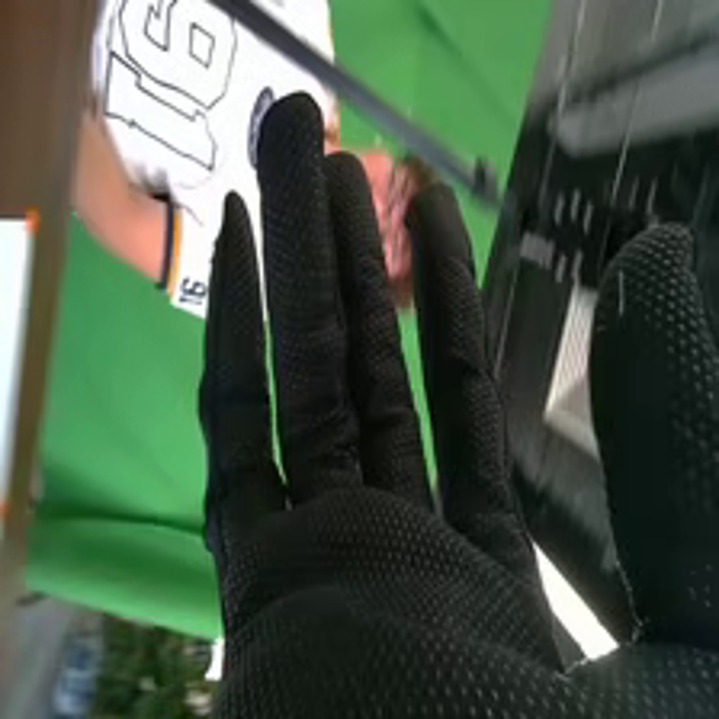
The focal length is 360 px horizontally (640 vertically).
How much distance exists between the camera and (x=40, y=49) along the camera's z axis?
278mm

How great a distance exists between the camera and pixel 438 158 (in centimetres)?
44.8

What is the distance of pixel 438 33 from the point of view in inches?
49.62

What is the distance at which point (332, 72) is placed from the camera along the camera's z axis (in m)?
0.407

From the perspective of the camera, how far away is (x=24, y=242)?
312mm

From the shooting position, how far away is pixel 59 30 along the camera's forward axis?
29.7 cm

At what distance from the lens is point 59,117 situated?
1.069ft
